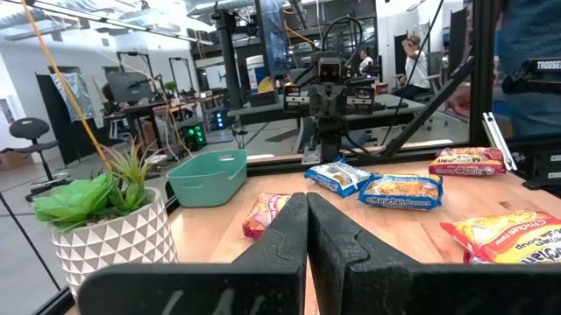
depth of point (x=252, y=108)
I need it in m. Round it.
1.2
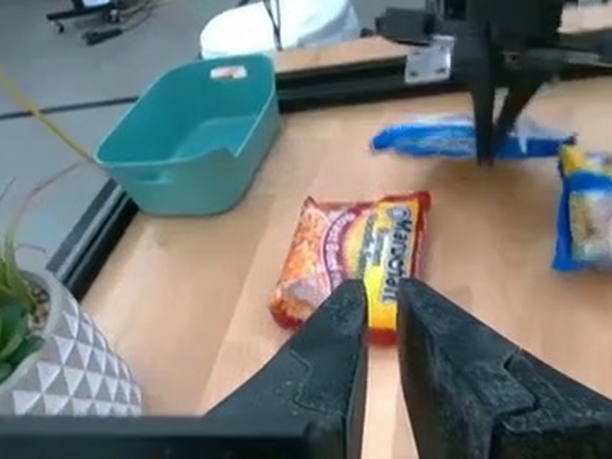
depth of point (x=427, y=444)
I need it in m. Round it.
0.1
